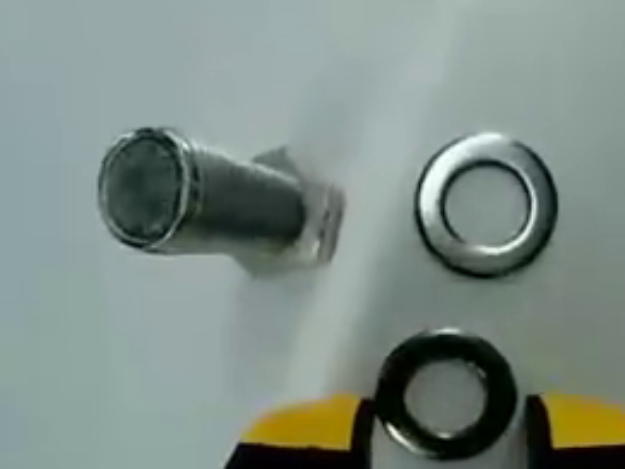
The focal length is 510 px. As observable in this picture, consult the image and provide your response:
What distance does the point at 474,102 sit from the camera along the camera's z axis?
13.0 centimetres

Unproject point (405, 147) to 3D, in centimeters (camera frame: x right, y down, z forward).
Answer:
(2.5, -2.3, 13.5)

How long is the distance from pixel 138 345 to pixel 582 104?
0.504 feet

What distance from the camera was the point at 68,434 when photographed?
167 millimetres

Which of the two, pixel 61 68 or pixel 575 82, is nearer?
pixel 575 82

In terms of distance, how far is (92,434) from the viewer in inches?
6.43

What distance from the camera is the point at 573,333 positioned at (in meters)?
0.123

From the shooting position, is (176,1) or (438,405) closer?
(438,405)

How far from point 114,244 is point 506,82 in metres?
0.131

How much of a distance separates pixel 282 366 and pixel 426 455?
0.047 m

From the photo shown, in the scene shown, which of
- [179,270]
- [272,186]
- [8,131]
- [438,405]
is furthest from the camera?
[8,131]

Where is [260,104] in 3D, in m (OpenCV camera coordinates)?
(-0.016, -0.037, 0.147)

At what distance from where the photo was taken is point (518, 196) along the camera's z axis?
12.7 cm

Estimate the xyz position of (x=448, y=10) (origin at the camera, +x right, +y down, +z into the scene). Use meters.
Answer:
(0.037, -0.064, 0.132)

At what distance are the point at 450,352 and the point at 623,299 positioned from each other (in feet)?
0.164

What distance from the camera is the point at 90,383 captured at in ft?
0.535

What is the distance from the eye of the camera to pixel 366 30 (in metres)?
0.139

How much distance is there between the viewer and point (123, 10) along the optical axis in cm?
16.2

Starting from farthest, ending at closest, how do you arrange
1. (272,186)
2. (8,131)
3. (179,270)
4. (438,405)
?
(8,131) > (179,270) > (438,405) > (272,186)

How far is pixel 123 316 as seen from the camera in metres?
0.158

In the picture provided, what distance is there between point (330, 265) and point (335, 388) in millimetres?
35

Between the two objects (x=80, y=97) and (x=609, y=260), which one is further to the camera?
(x=80, y=97)

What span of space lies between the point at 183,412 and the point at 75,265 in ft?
0.199
